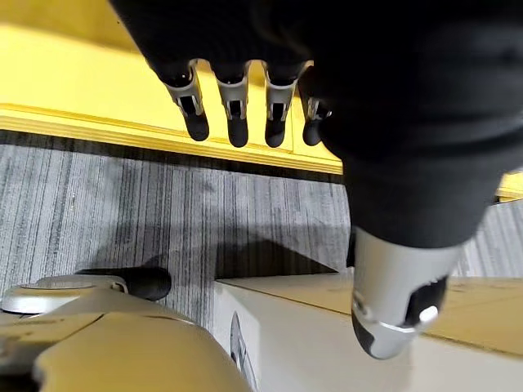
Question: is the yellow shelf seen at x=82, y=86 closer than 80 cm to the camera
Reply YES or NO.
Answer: YES

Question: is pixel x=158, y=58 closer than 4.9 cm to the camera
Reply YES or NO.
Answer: NO

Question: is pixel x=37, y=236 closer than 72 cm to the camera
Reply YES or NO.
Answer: YES

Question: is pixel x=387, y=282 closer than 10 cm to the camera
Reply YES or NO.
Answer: YES

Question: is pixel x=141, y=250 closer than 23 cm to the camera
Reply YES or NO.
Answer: NO

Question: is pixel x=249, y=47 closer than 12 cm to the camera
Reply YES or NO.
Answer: YES

